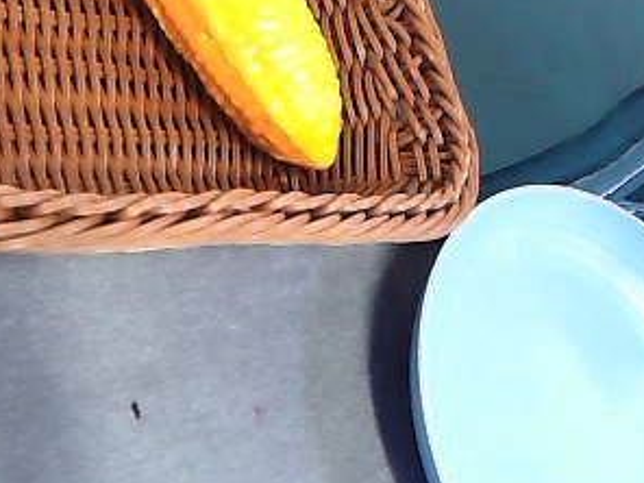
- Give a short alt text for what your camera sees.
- Toy corn in a basket beside a pale blue dish
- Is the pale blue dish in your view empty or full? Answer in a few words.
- It looks empty
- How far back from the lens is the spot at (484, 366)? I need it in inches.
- About 15.1 in
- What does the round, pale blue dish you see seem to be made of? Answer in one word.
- Plastic
